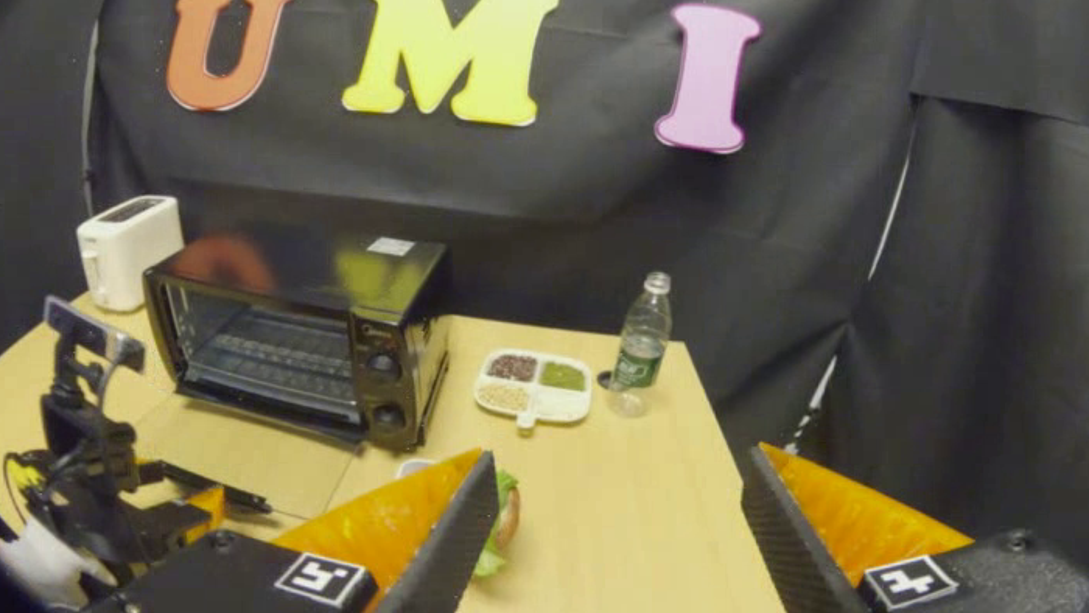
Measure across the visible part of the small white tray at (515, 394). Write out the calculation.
Real size ≈ 16.6 cm
Edges: (477, 381), (590, 401)
Size in the image = √((590 − 477)² + (401 − 381)²) = 115 px
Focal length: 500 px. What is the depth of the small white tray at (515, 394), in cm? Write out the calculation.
Distance = focal length × real size ÷ size in the image = 500 × 16.6 ÷ 115 = 72.2 cm
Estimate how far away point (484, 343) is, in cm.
79.2
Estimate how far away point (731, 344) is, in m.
1.001
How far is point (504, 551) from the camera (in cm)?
41.1
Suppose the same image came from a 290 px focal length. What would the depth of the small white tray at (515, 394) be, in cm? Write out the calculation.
Distance = focal length × real size ÷ size in the image = 290 × 16.6 ÷ 115 = 41.9 cm
